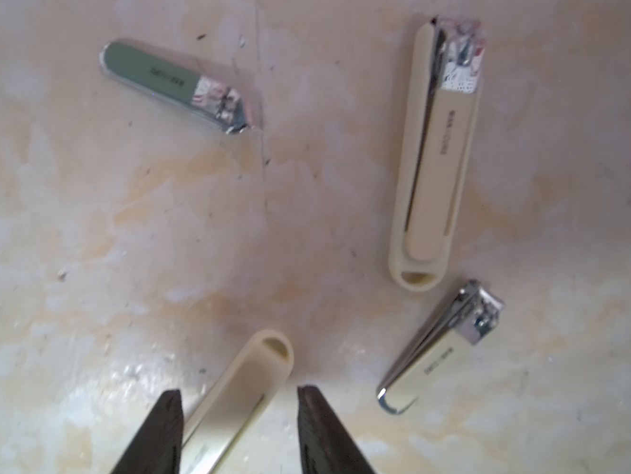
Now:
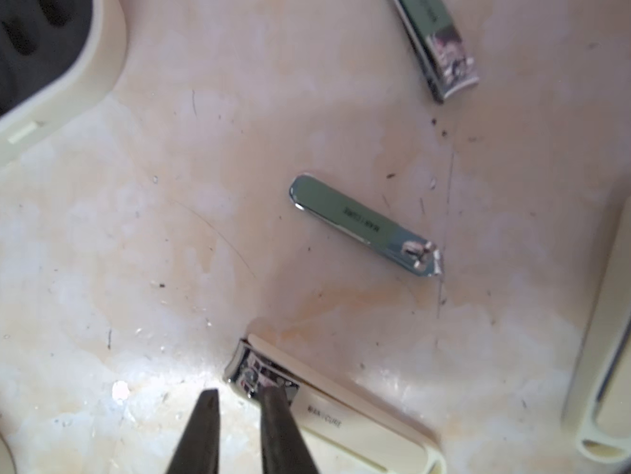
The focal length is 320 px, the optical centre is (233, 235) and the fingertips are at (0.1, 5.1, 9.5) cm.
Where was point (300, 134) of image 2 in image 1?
[104, 1]
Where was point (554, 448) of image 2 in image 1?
[385, 291]
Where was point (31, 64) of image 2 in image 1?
out of view
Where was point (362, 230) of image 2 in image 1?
[170, 89]
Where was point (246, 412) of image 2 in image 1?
[89, 306]
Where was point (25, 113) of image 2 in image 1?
out of view
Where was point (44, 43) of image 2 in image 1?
out of view
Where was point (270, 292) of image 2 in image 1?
[96, 175]
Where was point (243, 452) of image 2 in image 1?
[89, 352]
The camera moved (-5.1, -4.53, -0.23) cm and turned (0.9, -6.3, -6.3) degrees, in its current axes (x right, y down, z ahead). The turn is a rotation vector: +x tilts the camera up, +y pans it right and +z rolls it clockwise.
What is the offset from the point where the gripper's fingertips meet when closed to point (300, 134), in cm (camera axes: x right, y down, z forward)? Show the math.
In image 1: (104, 1)
Lens distortion: small
With the camera's turn undone = (104, 1) rotated by (-0.9, 6.3, 6.3) degrees = (169, 6)
Shift in x = 169 − 300 = -131 px
Pixels from centre = 169 − 233 = -64 px
Depth = (focal length × move right − pixels from centre × move ahead) / shift = (320 × (-5.1) − (-64) × (-0.23)) / (-131) = (-1632 − 14.72) / (-131) = -1646.72 / (-131) = 12.6 cm
Right of the camera ≈ 2.6 cm
Down from the camera ≈ -3.7 cm
From the fingertips = (right, down, depth) − fingertips = (2.6, -3.7, 12.6) − (0.1, 5.1, 9.5) = (2.5, -8.8, 3.1) cm
If I closed now, would that point be between the fingertips? no
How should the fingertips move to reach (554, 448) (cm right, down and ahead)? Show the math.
In image 1: (385, 291)
Lens distortion: small
With the camera's turn undone = (385, 291) rotated by (-0.9, 6.3, 6.3) degrees = (423, 319)
Shift in x = 423 − 554 = -131 px
Pixels from centre = 423 − 233 = 190 px
Depth = (focal length × move right − pixels from centre × move ahead) / shift = (320 × (-5.1) − 190 × (-0.23)) / (-131) = (-1632 − (-43.7)) / (-131) = -1588.3 / (-131) = 12.1 cm
Right of the camera ≈ 12.2 cm
Down from the camera ≈ 7.5 cm
From the fingertips = (right, down, depth) − fingertips = (12.2, 7.5, 12.1) − (0.1, 5.1, 9.5) = (12.1, 2.4, 2.6) cm
If I closed now, would that point be between the fingertips? no
